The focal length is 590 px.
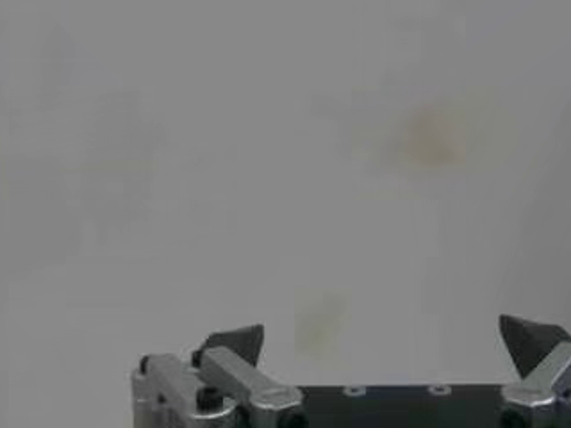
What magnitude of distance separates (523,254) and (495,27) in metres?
0.268

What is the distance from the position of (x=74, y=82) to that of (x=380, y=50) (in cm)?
33.3

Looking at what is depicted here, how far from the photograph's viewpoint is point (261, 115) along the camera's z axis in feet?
2.141

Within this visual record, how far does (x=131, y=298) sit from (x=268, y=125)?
0.788 ft

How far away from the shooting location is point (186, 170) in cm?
65.5

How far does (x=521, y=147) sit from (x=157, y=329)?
1.515ft

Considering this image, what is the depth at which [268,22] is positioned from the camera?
25.45 inches

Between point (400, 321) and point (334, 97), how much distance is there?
266mm

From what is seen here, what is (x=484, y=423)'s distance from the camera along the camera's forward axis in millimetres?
149

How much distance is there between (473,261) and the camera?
2.188 ft

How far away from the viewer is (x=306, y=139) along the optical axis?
2.149 ft

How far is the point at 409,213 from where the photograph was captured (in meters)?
0.662

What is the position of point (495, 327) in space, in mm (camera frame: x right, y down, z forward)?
(247, 133, 671)

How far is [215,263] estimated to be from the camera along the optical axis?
66.2 cm

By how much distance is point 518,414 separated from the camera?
5.77 inches

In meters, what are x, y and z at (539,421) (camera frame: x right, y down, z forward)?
(0.065, 0.053, 0.145)

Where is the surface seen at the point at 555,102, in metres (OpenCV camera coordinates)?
(0.321, -0.132, 0.661)

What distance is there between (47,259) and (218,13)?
32.3cm
